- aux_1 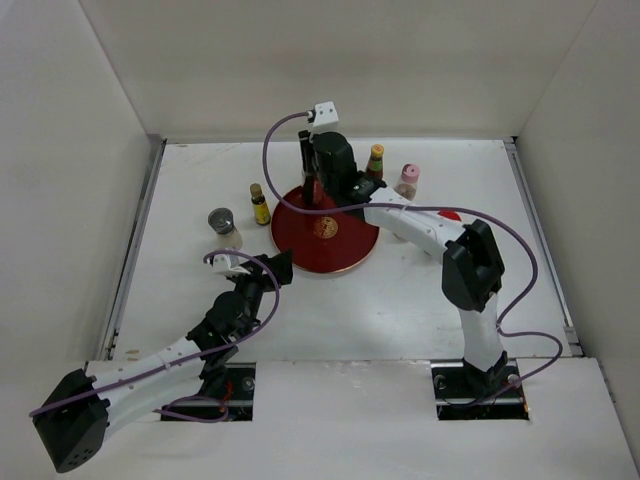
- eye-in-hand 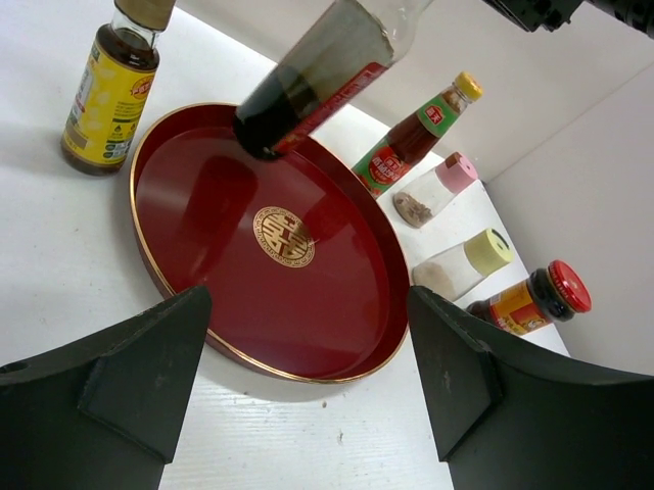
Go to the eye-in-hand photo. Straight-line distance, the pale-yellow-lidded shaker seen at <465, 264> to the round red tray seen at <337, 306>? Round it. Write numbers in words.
seventeen centimetres
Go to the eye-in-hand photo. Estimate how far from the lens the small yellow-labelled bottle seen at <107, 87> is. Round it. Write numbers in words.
twenty-five centimetres
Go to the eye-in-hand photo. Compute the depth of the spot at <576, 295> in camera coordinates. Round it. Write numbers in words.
forty-four centimetres
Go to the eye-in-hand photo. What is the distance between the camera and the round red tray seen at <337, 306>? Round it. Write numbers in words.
thirty-nine centimetres
